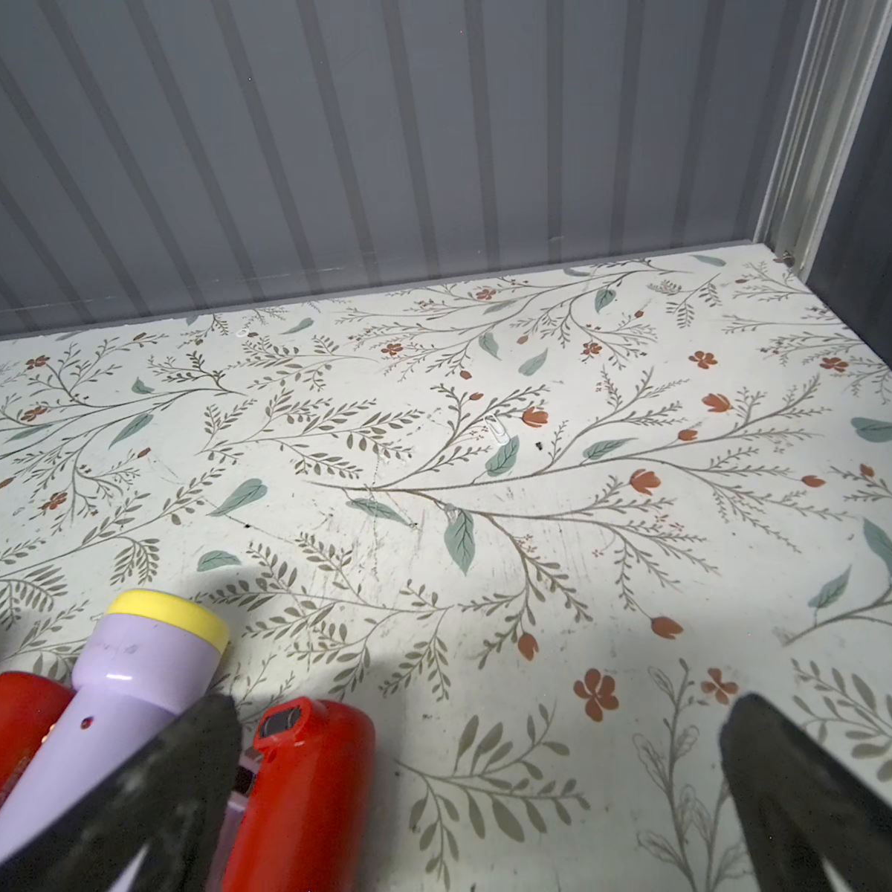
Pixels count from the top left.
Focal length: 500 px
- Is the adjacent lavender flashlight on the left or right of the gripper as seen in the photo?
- Left
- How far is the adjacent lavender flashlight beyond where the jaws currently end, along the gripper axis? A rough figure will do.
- Approx. 60 millimetres
